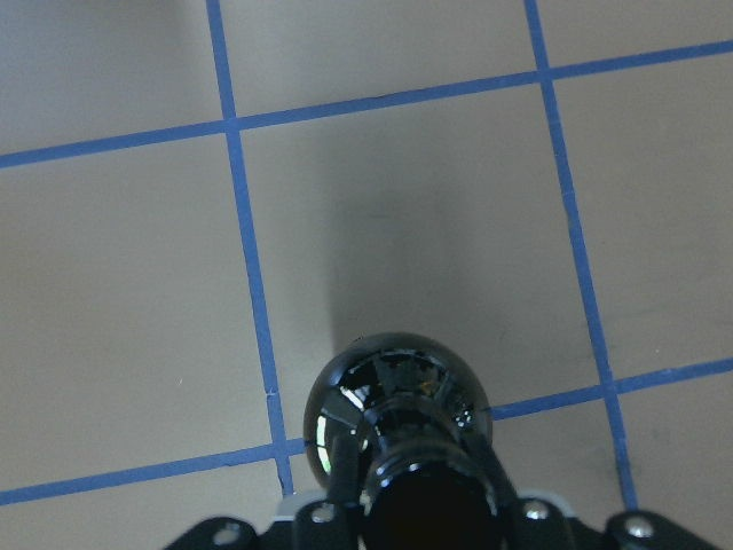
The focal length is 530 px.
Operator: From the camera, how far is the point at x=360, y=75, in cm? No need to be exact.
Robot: About 40 cm from the camera.
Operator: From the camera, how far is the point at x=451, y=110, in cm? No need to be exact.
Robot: About 40 cm from the camera.
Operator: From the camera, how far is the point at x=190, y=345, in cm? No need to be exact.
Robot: About 38 cm from the camera.
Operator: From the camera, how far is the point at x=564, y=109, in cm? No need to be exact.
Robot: About 40 cm from the camera.
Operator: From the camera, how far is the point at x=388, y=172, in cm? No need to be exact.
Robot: About 40 cm from the camera.
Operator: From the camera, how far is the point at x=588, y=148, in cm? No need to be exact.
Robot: About 40 cm from the camera.
